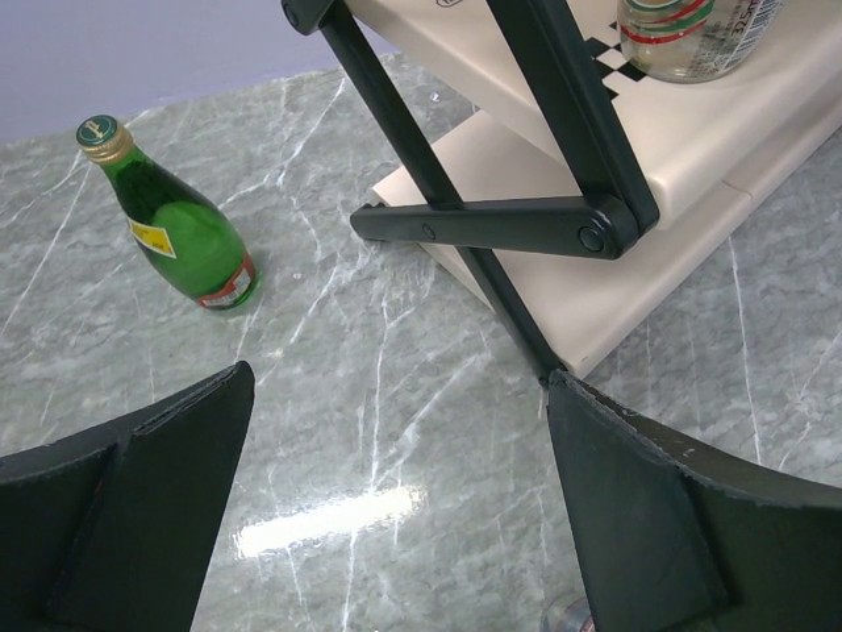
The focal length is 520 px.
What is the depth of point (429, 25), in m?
0.26
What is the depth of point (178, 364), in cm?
43.9
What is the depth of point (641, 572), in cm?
8.6
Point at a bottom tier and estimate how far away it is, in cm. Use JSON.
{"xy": [586, 303], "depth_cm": 40.6}
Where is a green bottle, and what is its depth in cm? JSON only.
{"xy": [182, 233], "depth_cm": 37.0}
